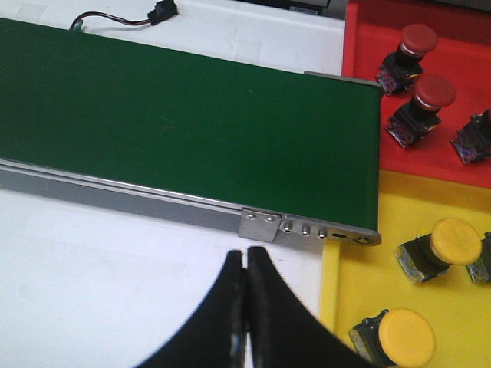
[request] How much space is there between your fingertips and the red button at (x=420, y=38)?
A. 36.6 cm
B. 66.2 cm
C. 20.3 cm
D. 11.2 cm
[reply] A
[request] left/right distance from the fingertips to the yellow button at (x=456, y=241)
A. 16.1 cm to the right
B. 16.1 cm to the left
[reply] A
[request] How far does the yellow tray at (x=365, y=281) lie from the point of view of this shot?
A. 8.0 cm
B. 21.3 cm
C. 13.1 cm
D. 34.7 cm
[reply] D
[request] Compute the distance along the gripper's forward axis from the finger tips to the yellow button at (x=456, y=241).
A. 30.1 cm
B. 7.9 cm
C. 15.4 cm
[reply] C
[request] Horizontal and vertical move so the jaws point at the yellow tray at (x=365, y=281)?
A. 11.0 cm to the right; 14.2 cm up
B. 11.0 cm to the left; 14.2 cm up
C. 11.0 cm to the right; 14.2 cm down
D. 11.0 cm to the left; 14.2 cm down
[reply] C
